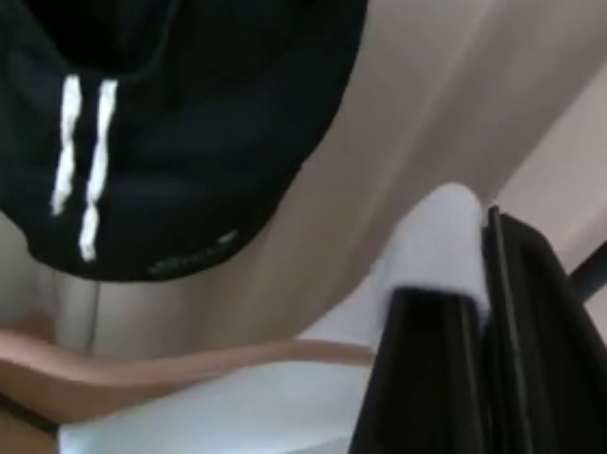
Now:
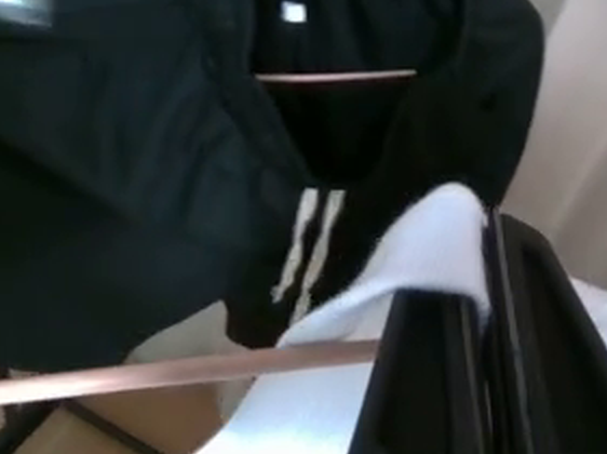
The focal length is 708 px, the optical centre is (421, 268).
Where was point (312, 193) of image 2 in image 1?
[73, 83]
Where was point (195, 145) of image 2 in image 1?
out of view
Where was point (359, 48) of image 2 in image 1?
out of view
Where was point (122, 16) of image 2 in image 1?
out of view
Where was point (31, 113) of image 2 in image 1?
out of view
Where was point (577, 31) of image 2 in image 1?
out of view
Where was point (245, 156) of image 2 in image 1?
out of view
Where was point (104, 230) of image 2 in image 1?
out of view
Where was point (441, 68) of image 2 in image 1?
out of view
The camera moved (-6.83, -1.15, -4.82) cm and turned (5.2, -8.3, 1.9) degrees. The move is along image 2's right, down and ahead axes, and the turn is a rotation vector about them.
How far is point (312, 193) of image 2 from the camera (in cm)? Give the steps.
In image 1: (73, 83)
Lens distortion: small
With the camera's turn undone = (73, 83) rotated by (-5.2, 8.3, -1.9) degrees = (193, 168)
Parallax in x = 193 − 312 = -119 px
Pixels from centre = 193 − 421 = -228 px
Depth = (focal length × move right − pixels from centre × move ahead) / parallax = (708 × (-6.83) − (-228) × (-4.82)) / (-119) = (-4835.64 − 1098.96) / (-119) = -5934.6 / (-119) = 49.9 cm
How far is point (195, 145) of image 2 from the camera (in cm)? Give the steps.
In image 1: out of view, so can't triangulate
Estimated depth ≈ 46.0 cm
